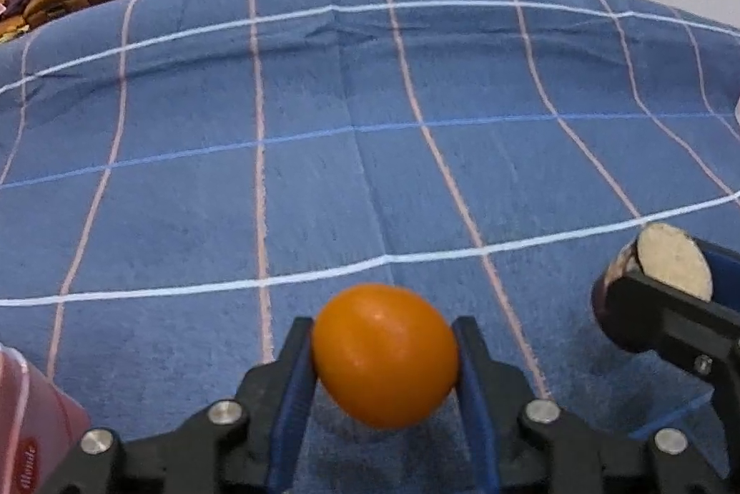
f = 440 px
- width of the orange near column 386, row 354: 38 millimeters.
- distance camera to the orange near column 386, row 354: 97 millimeters.
